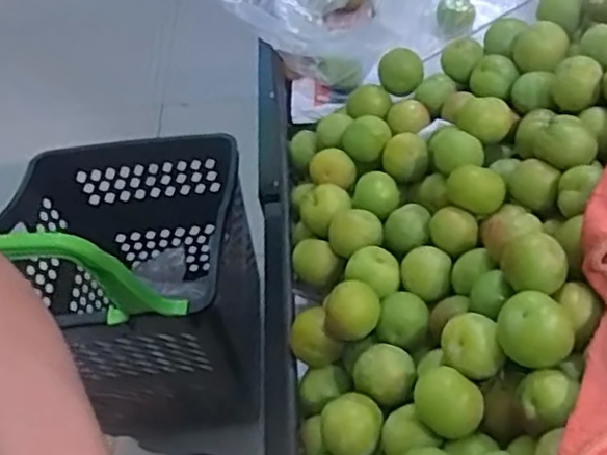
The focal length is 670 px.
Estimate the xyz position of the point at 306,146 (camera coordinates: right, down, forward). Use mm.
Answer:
(3, -70, 590)

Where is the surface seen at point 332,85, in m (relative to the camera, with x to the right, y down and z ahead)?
(0.028, -0.138, 0.655)

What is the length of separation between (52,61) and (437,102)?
2.292m

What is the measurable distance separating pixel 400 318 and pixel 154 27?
2306 millimetres

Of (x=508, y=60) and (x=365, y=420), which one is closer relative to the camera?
(x=365, y=420)

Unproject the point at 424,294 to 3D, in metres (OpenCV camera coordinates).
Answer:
(0.085, 0.047, 0.463)

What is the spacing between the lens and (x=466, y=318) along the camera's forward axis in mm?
401

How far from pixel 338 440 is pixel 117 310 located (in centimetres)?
55.8

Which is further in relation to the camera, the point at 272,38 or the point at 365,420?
the point at 272,38

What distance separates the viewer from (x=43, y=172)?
1.281 m

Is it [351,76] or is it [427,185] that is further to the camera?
[351,76]

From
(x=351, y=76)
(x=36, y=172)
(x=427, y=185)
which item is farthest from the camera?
(x=36, y=172)

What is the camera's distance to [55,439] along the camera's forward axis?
0.309 m

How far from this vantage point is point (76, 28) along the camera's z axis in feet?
8.274

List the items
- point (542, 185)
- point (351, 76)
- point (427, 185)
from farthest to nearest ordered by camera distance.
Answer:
point (351, 76), point (427, 185), point (542, 185)

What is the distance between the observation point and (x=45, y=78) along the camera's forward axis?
2559 mm

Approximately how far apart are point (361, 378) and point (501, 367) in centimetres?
9.0

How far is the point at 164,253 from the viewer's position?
4.782 ft

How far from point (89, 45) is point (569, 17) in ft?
7.456

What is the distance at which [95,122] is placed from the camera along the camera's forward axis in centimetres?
251.4

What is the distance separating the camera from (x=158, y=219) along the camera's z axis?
141.2 centimetres

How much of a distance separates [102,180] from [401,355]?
1.009m

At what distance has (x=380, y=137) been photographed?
0.536 meters
